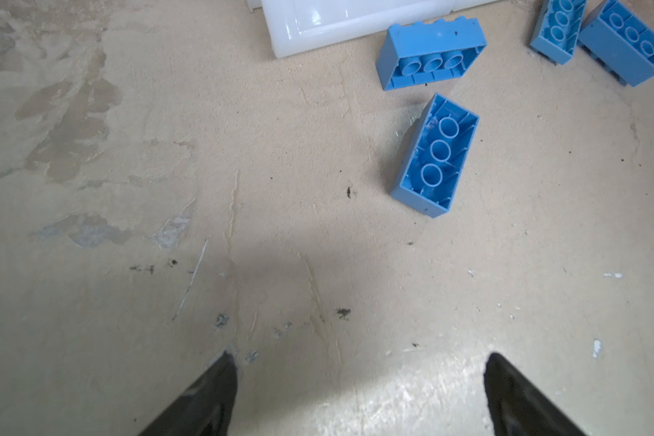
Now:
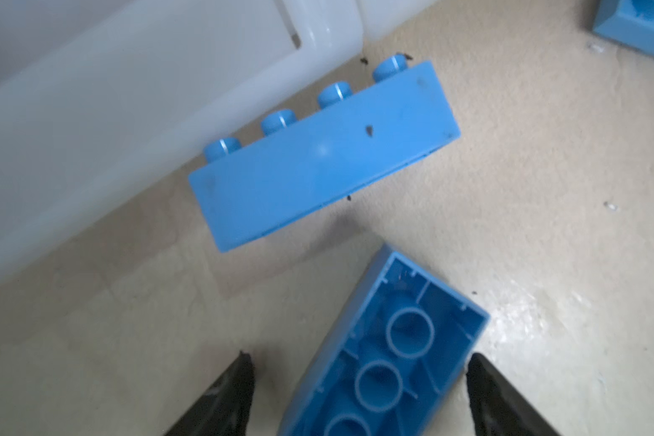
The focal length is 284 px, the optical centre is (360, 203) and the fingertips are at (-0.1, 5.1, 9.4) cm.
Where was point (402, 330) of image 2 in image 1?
[445, 126]
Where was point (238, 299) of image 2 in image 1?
[369, 116]
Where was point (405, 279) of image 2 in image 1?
[445, 106]
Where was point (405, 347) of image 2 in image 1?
[448, 133]
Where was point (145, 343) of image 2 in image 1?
[319, 126]
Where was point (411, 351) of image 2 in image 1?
[450, 135]
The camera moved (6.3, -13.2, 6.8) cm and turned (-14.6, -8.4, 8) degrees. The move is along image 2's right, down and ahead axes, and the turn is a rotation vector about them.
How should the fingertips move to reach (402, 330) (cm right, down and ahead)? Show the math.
Same point in image 1: (445, 126)
Lens distortion: small
Without the rotation = (445, 126) rotated by (14.6, 8.4, -8) degrees = (487, 16)
Disparity in y = 16 - 330 = -314 px
Pixels from centre = 16 - 203 = -187 px
Depth = (focal length * move down - pixels from centre * move ahead) / disparity = (284 * (-13.2) - (-187) * 6.8) / (-314) = (-3748.8 - (-1271.6)) / (-314) = -2477.2 / (-314) = 7.9 cm
Right of the camera ≈ 1.2 cm
Down from the camera ≈ 3.3 cm
From the fingertips = (right, down, depth) - fingertips = (1.2, 3.3, 7.9) - (-0.1, 5.1, 9.4) = (1.3, -1.8, -1.5) cm
Between the fingers? no
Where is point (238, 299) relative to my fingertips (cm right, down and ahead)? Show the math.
Same point in image 1: (369, 116)
Lens distortion: small
Without the rotation = (369, 116) rotated by (14.6, 8.4, -8) degrees = (395, 23)
Disparity in y = 23 - 299 = -276 px
Pixels from centre = 23 - 203 = -180 px
Depth = (focal length * move down - pixels from centre * move ahead) / disparity = (284 * (-13.2) - (-180) * 6.8) / (-276) = (-3748.8 - (-1224)) / (-276) = -2524.8 / (-276) = 9.1 cm
Right of the camera ≈ -4.0 cm
Down from the camera ≈ 2.9 cm
From the fingertips = (right, down, depth) - fingertips = (-4.0, 2.9, 9.1) - (-0.1, 5.1, 9.4) = (-3.9, -2.2, -0.3) cm
Between the fingers? no
